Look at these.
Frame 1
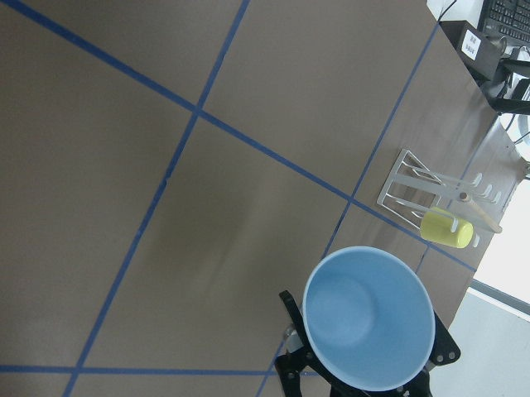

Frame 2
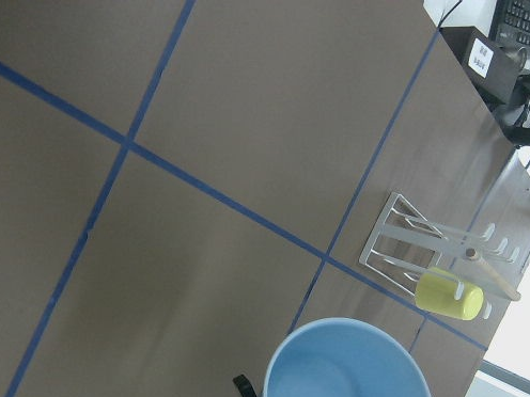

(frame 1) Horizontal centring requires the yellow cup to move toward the left.
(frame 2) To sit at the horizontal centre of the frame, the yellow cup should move left.
